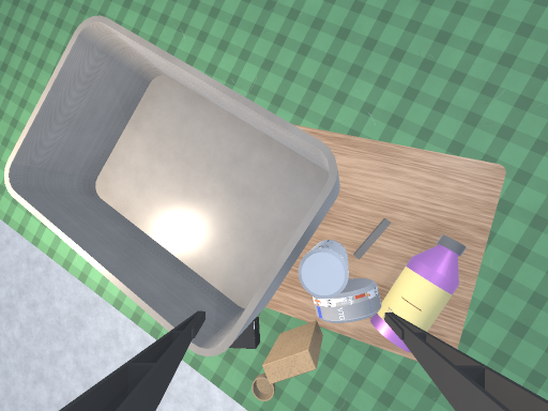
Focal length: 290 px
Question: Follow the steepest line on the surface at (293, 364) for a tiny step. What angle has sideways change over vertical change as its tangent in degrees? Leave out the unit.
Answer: 90

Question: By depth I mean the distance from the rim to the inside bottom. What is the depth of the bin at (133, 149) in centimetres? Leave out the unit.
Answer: 14.1

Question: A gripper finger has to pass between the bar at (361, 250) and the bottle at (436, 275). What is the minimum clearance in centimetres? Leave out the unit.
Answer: 4.7

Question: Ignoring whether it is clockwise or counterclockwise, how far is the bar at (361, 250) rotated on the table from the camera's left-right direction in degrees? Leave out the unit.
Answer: 50

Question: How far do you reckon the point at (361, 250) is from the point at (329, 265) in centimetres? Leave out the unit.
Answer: 12.2

